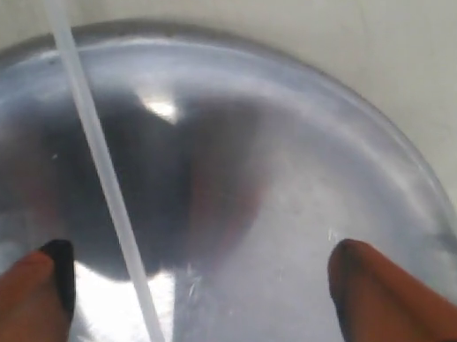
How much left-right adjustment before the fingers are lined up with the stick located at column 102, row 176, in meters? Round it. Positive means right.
-0.03

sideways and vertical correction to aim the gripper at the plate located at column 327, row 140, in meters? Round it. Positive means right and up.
(0.04, 0.02)

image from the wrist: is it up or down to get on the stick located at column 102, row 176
up

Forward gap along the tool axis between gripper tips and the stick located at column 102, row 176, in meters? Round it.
0.03

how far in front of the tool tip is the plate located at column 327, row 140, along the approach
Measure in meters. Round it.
0.05

